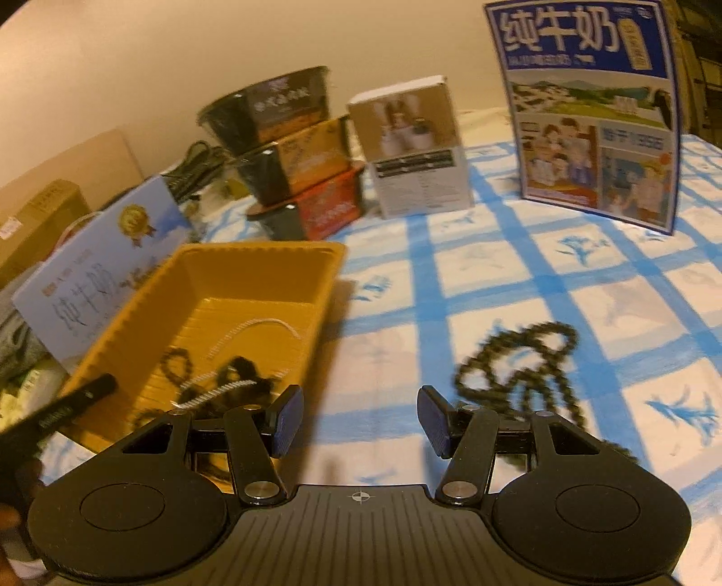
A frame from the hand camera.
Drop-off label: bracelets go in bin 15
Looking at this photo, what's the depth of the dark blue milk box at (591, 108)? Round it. 26cm
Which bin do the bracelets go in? The bracelets go in bin 15.
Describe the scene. A black gripper reaches over a table with a blue and white cloth, where a dark beaded string lies on the right. On the left is an open yellow bin holding strings and beaded items. Printed cartons and a stack of tapered containers stand toward the back.
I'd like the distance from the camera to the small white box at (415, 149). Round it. 40cm
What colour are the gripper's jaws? Black
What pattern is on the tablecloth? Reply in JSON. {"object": "tablecloth", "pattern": "checked, with leafy sprigs"}
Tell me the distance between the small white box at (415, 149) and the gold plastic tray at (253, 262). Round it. 25cm
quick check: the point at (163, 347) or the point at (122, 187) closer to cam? The point at (163, 347)
